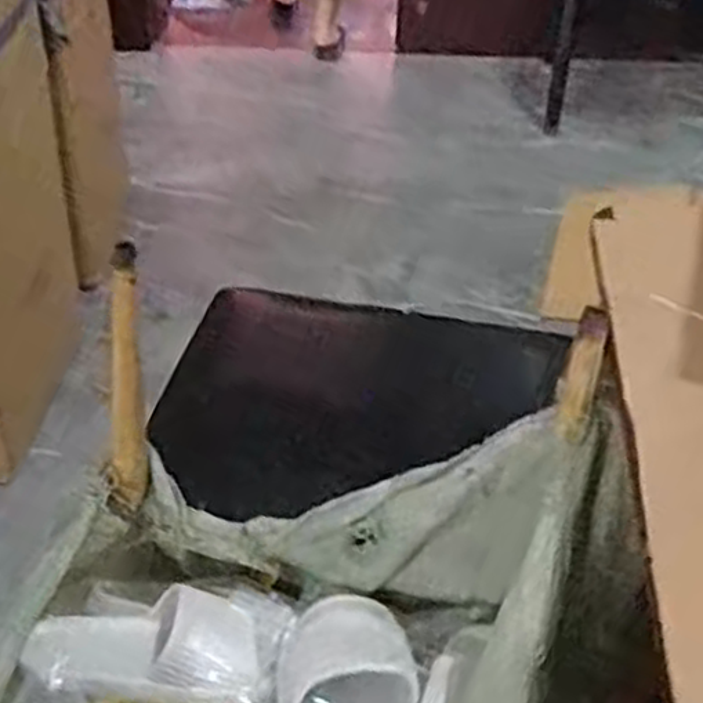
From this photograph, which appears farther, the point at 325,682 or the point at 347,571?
the point at 347,571

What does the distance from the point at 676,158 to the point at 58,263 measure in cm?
176.9

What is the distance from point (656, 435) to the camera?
2.578ft

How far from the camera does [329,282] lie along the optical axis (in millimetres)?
2080

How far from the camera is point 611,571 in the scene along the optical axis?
740 millimetres

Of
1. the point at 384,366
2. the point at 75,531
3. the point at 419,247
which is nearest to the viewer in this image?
the point at 75,531

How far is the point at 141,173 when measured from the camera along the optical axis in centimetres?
246.6

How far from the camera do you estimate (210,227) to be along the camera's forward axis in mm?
2169

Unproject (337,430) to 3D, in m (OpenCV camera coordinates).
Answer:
(-0.017, 0.089, 1.067)

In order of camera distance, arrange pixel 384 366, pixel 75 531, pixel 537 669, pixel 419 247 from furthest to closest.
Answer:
pixel 419 247 > pixel 384 366 > pixel 75 531 > pixel 537 669

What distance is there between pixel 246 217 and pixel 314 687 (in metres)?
1.557

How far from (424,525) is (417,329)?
30.6cm

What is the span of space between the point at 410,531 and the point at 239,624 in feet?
0.589

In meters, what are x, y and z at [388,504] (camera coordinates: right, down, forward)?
(0.033, 0.143, 0.882)

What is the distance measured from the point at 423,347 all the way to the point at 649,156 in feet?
5.789

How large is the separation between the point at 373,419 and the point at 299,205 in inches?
48.14

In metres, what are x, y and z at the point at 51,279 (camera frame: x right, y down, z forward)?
(-0.498, -0.120, 1.538)

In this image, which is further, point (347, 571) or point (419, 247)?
point (419, 247)

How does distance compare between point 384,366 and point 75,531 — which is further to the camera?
point 384,366

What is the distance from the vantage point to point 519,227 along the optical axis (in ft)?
7.461

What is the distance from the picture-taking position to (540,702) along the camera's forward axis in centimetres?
70.5

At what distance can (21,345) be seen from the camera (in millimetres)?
1496

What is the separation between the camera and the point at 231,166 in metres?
2.360
